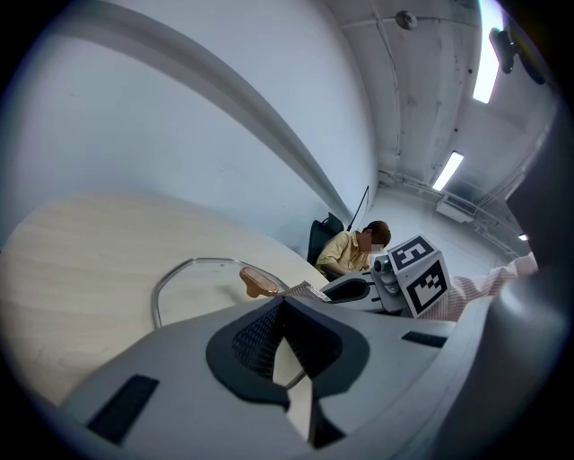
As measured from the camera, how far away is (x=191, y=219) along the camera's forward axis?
48.4 centimetres

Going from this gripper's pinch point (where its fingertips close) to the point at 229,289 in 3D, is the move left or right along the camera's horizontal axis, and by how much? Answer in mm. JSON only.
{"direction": "left", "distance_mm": 122}

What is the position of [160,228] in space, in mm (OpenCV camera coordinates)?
(-355, 4, 301)

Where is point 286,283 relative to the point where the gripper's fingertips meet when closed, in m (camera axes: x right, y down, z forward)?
(-0.008, 0.115, 0.278)

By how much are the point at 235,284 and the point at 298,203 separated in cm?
128.7

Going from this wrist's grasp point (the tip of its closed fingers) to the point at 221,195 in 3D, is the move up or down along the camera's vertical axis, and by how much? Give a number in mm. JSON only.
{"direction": "up", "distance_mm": 270}

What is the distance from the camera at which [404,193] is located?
283.8 cm

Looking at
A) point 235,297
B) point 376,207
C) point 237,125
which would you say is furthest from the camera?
point 376,207

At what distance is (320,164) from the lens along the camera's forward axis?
119.6cm

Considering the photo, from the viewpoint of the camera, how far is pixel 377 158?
2366 mm

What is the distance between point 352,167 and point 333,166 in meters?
0.58

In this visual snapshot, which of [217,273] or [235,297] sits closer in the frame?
[235,297]

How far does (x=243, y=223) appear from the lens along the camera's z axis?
109.7 cm

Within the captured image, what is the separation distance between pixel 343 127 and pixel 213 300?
1.75 m

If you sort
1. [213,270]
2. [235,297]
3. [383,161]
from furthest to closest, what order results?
[383,161] > [213,270] > [235,297]

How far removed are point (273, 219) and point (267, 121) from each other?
841 millimetres

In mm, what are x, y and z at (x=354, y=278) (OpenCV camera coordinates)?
(114, 87, 205)

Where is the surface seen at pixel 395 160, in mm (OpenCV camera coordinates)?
(2251, -1388, 2193)

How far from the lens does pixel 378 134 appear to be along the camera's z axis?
189.3 cm

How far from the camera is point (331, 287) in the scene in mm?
210

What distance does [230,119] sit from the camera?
0.65 meters

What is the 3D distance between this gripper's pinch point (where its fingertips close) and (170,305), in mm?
181

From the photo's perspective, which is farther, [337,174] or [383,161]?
[383,161]

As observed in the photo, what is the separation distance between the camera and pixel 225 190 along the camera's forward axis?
2.838 feet

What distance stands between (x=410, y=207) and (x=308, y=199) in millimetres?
3087

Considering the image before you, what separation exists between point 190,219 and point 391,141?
3.08 m
